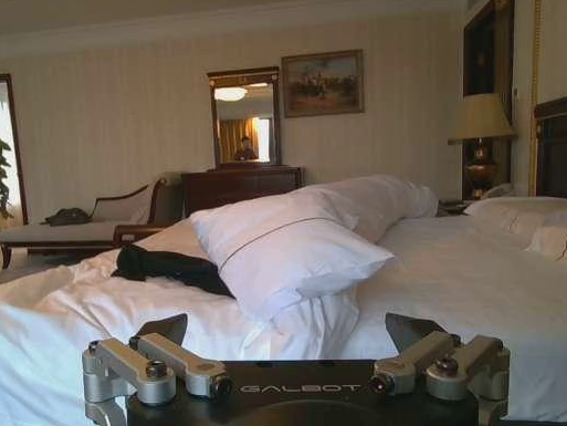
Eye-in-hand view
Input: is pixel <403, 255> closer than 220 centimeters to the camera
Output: yes
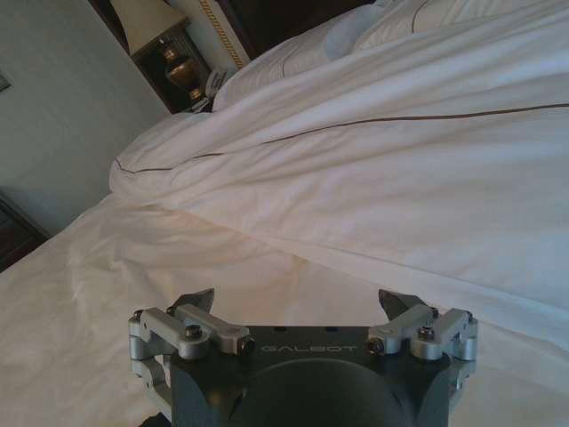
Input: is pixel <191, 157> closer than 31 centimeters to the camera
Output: no
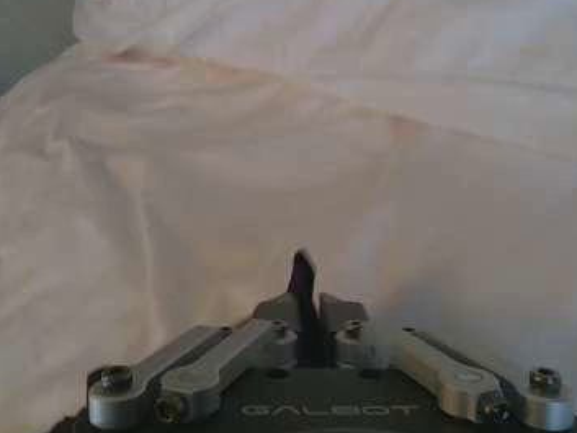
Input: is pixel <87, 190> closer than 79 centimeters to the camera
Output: yes
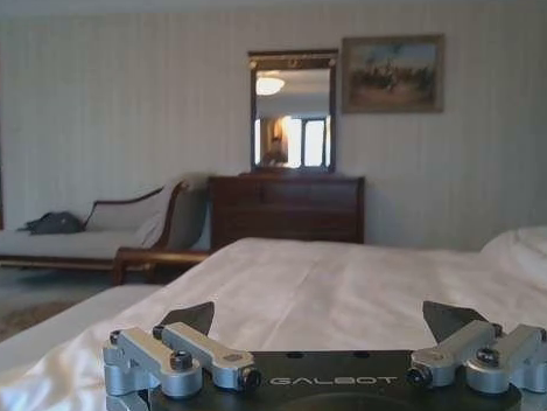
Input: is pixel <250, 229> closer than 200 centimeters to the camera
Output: no
